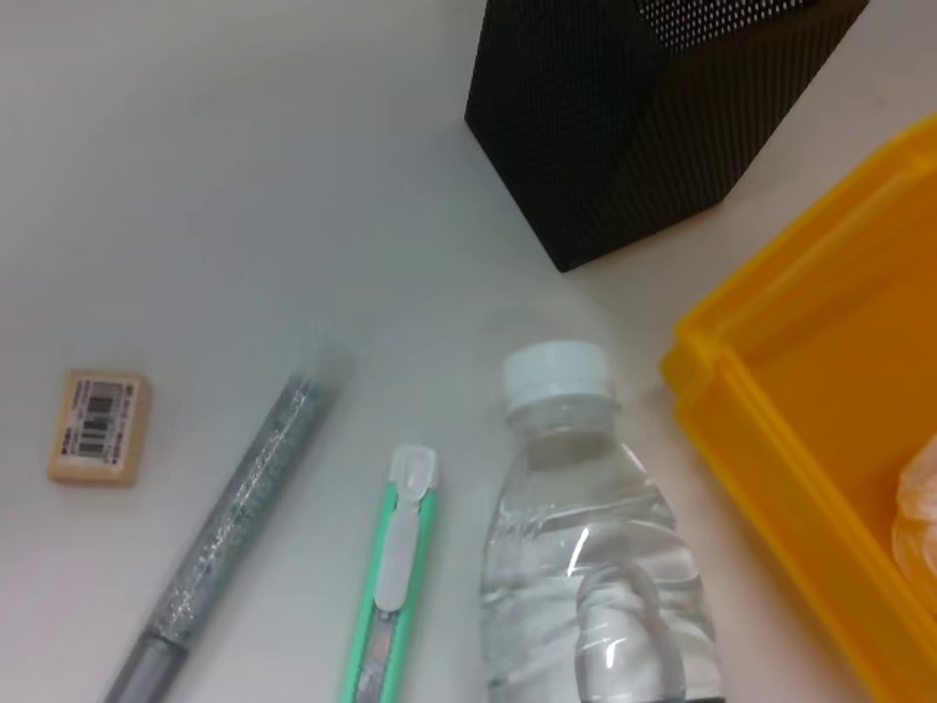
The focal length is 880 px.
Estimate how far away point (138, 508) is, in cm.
25.8
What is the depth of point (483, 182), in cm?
31.7
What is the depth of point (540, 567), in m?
0.225
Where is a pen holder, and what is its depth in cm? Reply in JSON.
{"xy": [620, 116], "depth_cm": 23.5}
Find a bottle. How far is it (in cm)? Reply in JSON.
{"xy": [596, 608], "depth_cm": 21.2}
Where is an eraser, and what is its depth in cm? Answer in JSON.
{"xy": [106, 406], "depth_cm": 25.7}
